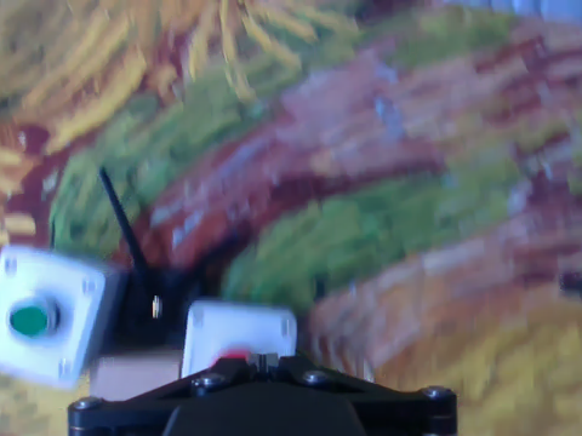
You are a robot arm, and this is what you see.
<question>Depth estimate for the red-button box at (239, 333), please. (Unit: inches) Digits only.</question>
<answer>14.0</answer>
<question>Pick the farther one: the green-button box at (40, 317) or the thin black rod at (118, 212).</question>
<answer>thin black rod</answer>
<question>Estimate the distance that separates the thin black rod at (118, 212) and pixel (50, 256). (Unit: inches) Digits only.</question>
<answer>2.7</answer>
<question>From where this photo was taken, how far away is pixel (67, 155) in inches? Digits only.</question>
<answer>16.7</answer>
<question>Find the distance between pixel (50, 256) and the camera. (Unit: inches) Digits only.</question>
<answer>14.2</answer>
